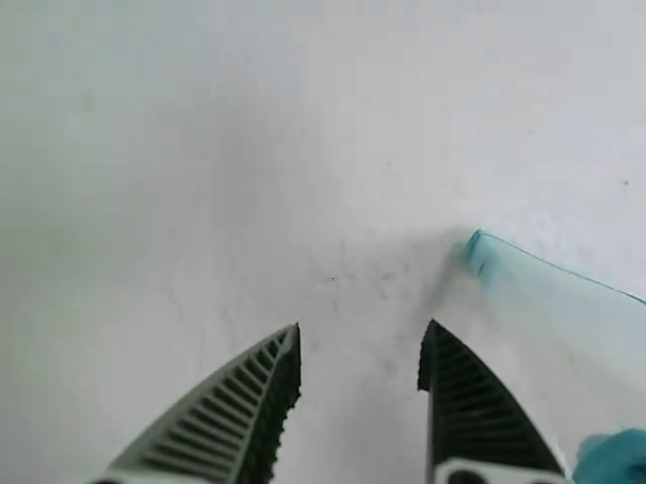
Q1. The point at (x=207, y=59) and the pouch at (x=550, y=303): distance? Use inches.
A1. approx. 13.0 in

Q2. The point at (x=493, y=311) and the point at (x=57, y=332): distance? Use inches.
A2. approx. 12.2 in

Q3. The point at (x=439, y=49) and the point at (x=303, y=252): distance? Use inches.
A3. approx. 8.4 in

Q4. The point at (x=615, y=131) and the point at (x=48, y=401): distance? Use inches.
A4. approx. 18.7 in

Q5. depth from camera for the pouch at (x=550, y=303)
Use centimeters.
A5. approx. 33.8 cm

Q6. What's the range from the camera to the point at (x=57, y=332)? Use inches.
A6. approx. 12.4 in

